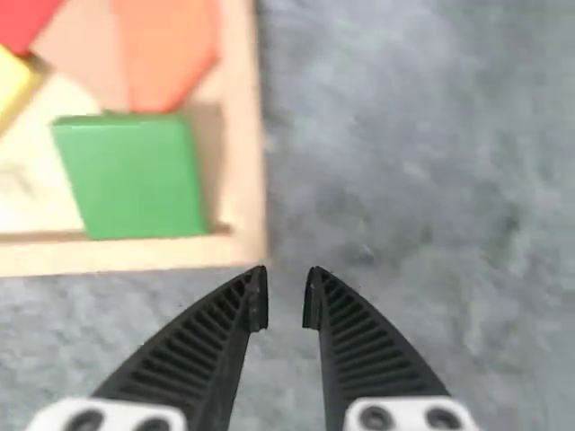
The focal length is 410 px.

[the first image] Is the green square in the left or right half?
Left
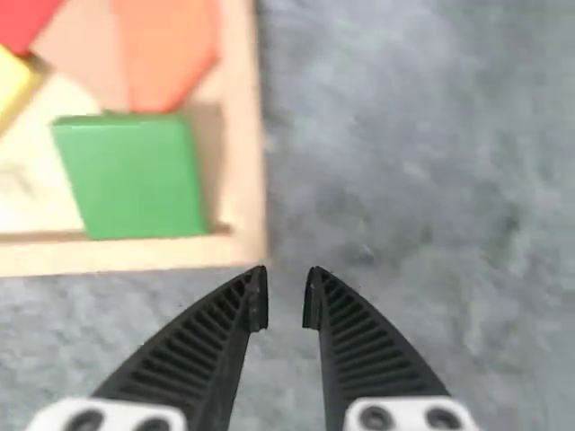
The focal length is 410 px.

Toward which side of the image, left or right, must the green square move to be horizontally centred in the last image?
Right
